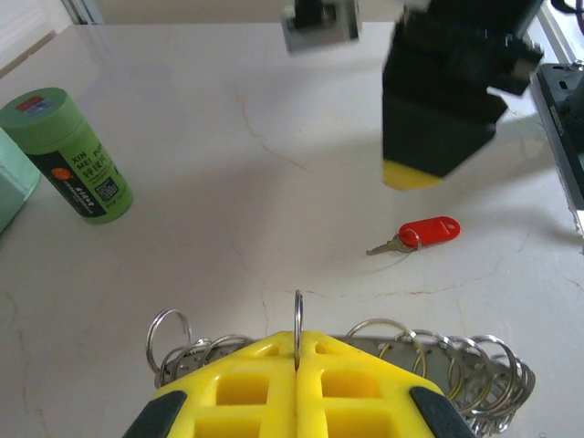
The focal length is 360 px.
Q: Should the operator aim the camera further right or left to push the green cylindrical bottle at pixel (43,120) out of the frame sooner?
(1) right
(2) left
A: (1)
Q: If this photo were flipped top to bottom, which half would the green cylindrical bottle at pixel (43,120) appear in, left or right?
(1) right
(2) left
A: (2)
